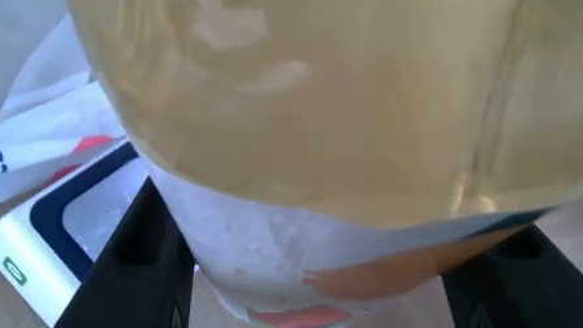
* **line length the point at (23, 160) to the scanner at pixel (65, 235) (cm):** 4.7
* **shallower of the scanner at pixel (65, 235) and the point at (109, 138):** scanner at pixel (65, 235)
* **camera depth of the point at (44, 257) (cm):** 19.7
* **depth to the point at (85, 115) (cm):** 23.2
